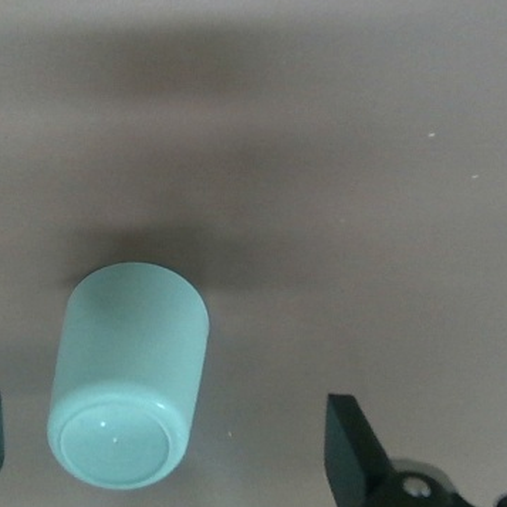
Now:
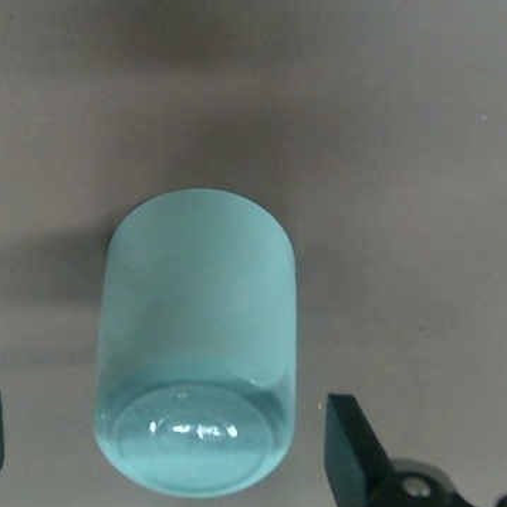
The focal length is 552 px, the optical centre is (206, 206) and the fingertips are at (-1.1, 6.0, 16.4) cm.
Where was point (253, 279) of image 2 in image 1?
[171, 331]
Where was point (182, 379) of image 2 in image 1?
[114, 400]
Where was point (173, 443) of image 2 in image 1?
[104, 446]
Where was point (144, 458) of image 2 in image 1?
[82, 456]
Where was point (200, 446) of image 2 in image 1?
[123, 449]
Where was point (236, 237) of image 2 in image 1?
[163, 299]
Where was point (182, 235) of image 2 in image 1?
[123, 296]
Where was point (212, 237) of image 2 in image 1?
[144, 299]
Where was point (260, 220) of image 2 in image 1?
[181, 287]
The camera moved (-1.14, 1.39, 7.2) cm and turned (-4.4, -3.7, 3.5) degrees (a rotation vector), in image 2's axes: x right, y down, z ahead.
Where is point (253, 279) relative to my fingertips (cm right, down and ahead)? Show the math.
Same point in image 1: (171, 331)
Lens distortion: small
Without the rotation = (171, 331) rotated by (4.4, 3.7, -3.5) degrees = (213, 288)
Disparity in x = 213 - 253 = -40 px
Pixels from centre = 213 - 206 = 7 px
Depth = (focal length × move right - pixels from centre × move ahead) / disparity = (552 × (-1.14) - 7 × 7.2) / (-40) = (-629.28 - 50.4) / (-40) = -679.68 / (-40) = 17.0 cm
Right of the camera = (x - centre x) × depth / focal length = (253 - 206) × 17.0 / 552 = 1.4 cm
Down from the camera = (y - centre y) × depth / focal length = (279 - 206) × 17.0 / 552 = 2.2 cm
Offset = (right, down, depth) - fingertips = (1.4, 2.2, 17.0) - (-1.1, 6.0, 16.4) = (2.5, -3.8, 0.6) cm
Would closing now pinch that exact spot? no
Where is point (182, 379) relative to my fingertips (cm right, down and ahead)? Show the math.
Same point in image 1: (114, 400)
Lens distortion: small, but there's too little parallax to triangulate reliably
Estimated depth ≈ 14.0 cm
Right of the camera = (x - centre x) × depth / focal length = (182 - 206) × 14.0 / 552 = -0.6 cm
Down from the camera = (y - centre y) × depth / focal length = (379 - 206) × 14.0 / 552 = 4.4 cm
Offset = (right, down, depth) - fingertips = (-0.6, 4.4, 14.0) - (-1.1, 6.0, 16.4) = (0.5, -1.6, -2.4) cm
Would closing now pinch that exact spot? no
